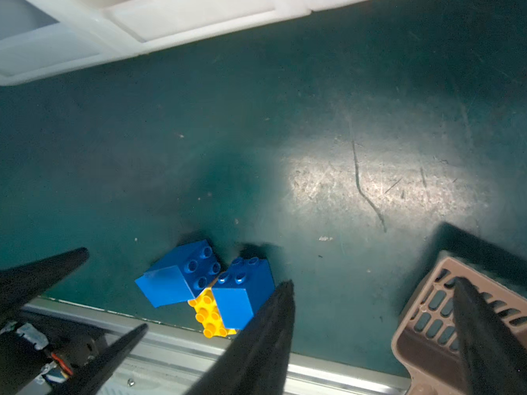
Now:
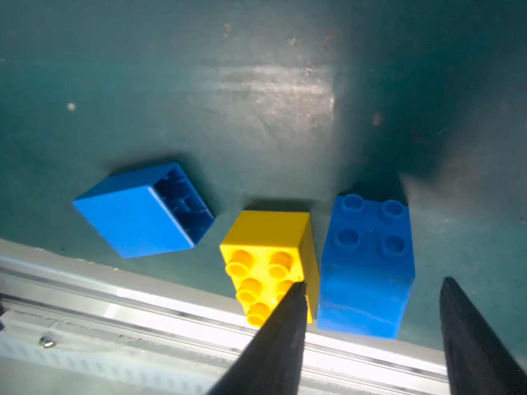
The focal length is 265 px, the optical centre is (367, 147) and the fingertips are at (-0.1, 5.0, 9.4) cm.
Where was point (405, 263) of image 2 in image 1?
[244, 285]
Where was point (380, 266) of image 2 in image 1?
[232, 287]
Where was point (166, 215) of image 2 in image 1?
[179, 275]
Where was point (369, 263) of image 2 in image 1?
[228, 286]
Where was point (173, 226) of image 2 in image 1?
[182, 282]
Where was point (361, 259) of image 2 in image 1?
[225, 285]
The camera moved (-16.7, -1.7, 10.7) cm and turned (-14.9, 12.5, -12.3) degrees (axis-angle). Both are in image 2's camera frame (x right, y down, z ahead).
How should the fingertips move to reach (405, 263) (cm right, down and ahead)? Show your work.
Same point in image 1: (244, 285)
Lens distortion: small
Without the rotation = (244, 285) rotated by (14.9, -12.5, 12.3) degrees = (158, 184)
Shift in x = 158 - 405 = -247 px
Pixels from centre = 158 - 367 = -209 px
Depth = (focal length * move right - pixels from centre * move ahead) / shift = (265 * (-16.7) - (-209) * 10.7) / (-247) = (-4425.5 - (-2236.3)) / (-247) = -2189.2 / (-247) = 8.9 cm
Right of the camera ≈ 1.3 cm
Down from the camera ≈ 3.6 cm
From the fingertips = (right, down, depth) - fingertips = (1.3, 3.6, 8.9) - (-0.1, 5.0, 9.4) = (1.4, -1.4, -0.5) cm
Would the fingertips close on that exact spot? maybe
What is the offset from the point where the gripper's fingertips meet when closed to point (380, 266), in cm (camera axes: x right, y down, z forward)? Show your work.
Same point in image 1: (232, 287)
Lens distortion: small
Without the rotation = (232, 287) rotated by (14.9, -12.5, 12.3) degrees = (143, 184)
Shift in x = 143 - 380 = -237 px
Pixels from centre = 143 - 367 = -224 px
Depth = (focal length * move right - pixels from centre * move ahead) / shift = (265 * (-16.7) - (-224) * 10.7) / (-237) = (-4425.5 - (-2396.8)) / (-237) = -2028.7 / (-237) = 8.6 cm
Right of the camera ≈ 0.4 cm
Down from the camera ≈ 3.6 cm
From the fingertips = (right, down, depth) - fingertips = (0.4, 3.6, 8.6) - (-0.1, 5.0, 9.4) = (0.5, -1.4, -0.8) cm
Would the fingertips close on that exact spot? maybe
